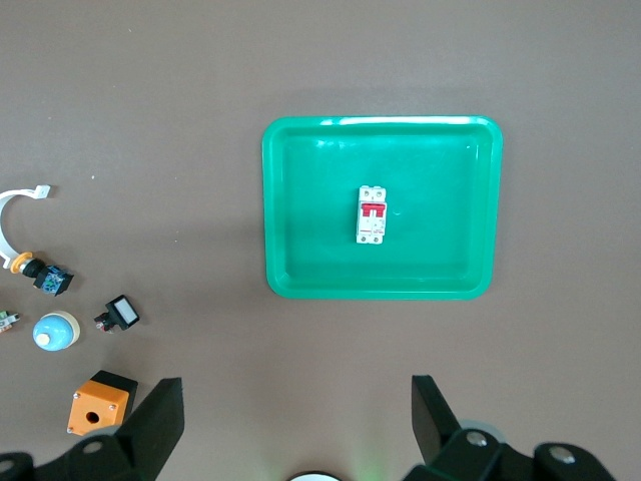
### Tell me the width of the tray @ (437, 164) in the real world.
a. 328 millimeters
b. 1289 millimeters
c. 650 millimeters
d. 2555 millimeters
a

